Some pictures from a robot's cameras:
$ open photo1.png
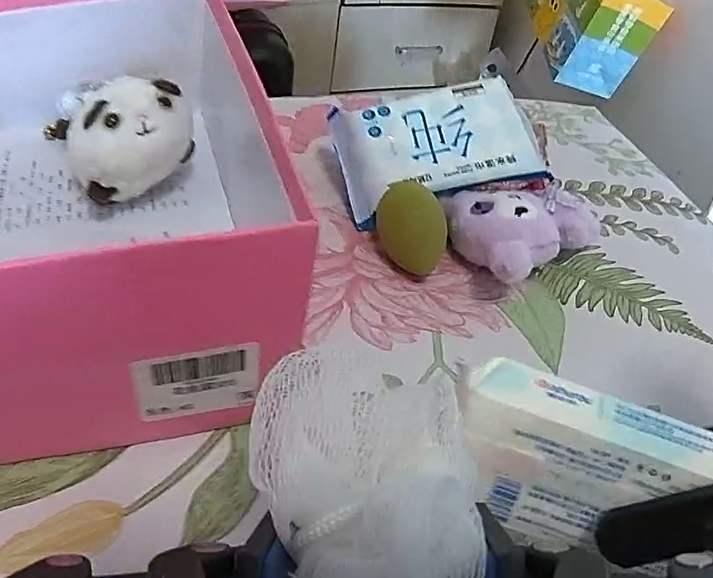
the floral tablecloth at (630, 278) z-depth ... 41cm
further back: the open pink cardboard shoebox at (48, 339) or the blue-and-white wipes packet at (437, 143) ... the blue-and-white wipes packet
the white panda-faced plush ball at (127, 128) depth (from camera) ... 34cm
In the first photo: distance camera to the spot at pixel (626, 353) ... 35cm
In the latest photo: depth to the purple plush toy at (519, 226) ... 36cm
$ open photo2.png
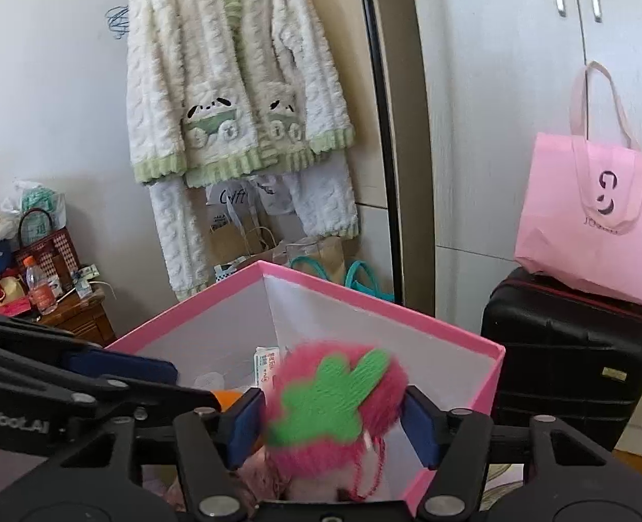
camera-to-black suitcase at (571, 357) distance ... 54cm
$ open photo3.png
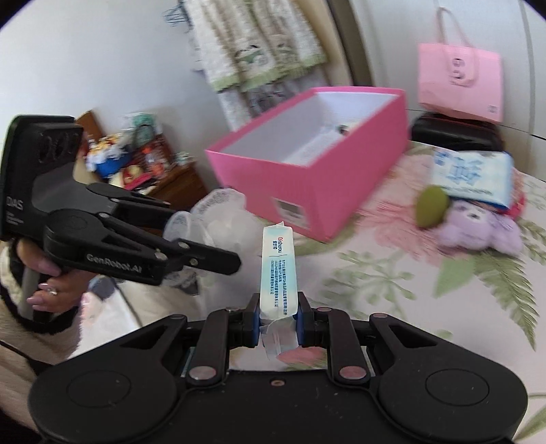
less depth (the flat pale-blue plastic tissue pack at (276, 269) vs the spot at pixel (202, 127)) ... the flat pale-blue plastic tissue pack at (276, 269)
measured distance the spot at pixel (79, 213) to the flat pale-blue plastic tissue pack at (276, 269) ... 14cm
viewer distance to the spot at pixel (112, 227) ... 15cm
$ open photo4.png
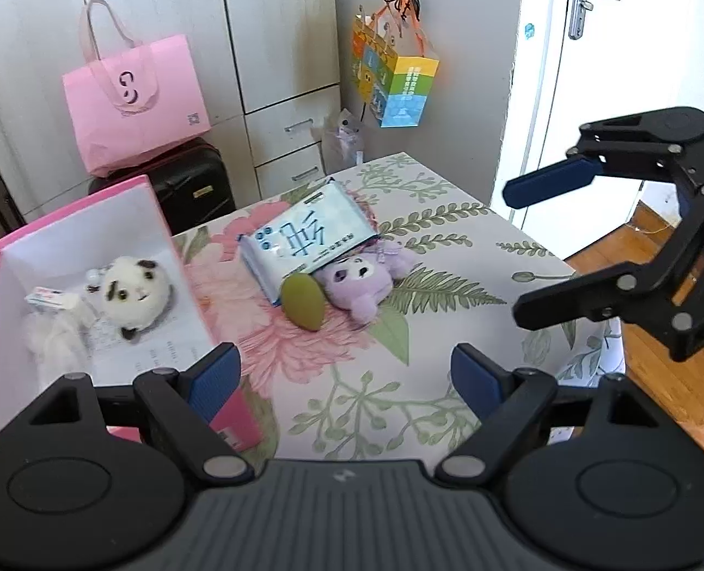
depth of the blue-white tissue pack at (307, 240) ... 40cm
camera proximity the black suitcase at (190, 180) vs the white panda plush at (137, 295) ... the white panda plush
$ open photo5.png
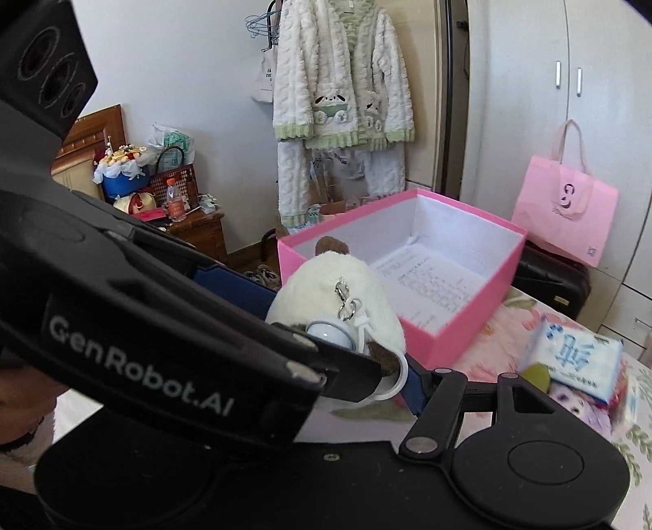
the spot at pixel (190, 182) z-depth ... 110cm
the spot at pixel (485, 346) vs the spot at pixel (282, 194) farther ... the spot at pixel (282, 194)
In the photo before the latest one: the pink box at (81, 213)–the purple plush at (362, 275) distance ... 31cm
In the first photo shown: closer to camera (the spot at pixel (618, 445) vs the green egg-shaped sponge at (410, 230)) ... the spot at pixel (618, 445)
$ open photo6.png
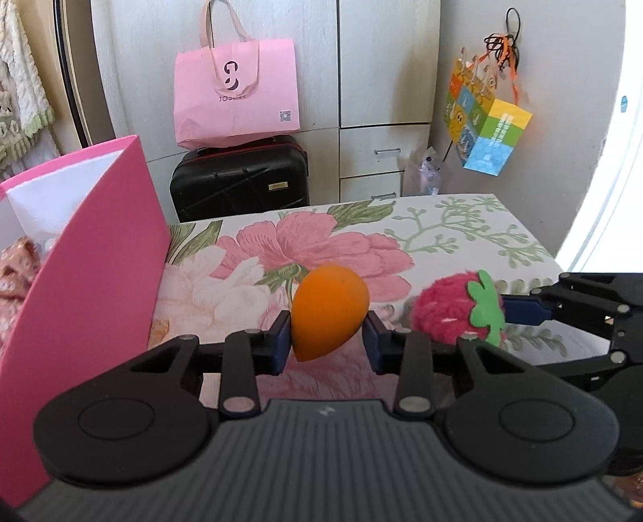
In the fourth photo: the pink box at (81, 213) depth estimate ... 37cm
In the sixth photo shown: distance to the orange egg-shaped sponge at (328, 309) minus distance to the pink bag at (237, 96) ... -50cm
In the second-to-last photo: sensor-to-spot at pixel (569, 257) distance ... 69cm
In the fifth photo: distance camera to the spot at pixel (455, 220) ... 45cm
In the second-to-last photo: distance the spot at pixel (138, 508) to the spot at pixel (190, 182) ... 128cm
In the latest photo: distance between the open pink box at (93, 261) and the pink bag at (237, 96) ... 64cm
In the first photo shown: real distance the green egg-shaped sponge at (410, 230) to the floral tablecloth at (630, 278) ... 16cm
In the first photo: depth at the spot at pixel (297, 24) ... 112cm
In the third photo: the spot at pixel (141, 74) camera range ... 117cm
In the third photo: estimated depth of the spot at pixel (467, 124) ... 64cm
